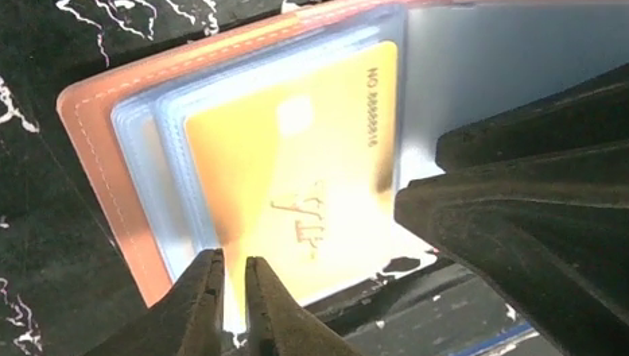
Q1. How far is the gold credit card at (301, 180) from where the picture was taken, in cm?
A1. 15.8 centimeters.

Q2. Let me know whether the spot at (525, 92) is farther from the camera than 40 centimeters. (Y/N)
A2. N.

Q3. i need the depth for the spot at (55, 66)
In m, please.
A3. 0.123 meters.

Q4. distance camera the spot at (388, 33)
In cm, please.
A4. 14.5 centimeters.

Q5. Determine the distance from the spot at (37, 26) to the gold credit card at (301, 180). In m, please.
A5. 0.076 meters.

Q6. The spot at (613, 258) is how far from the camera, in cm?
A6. 12.1 centimeters.

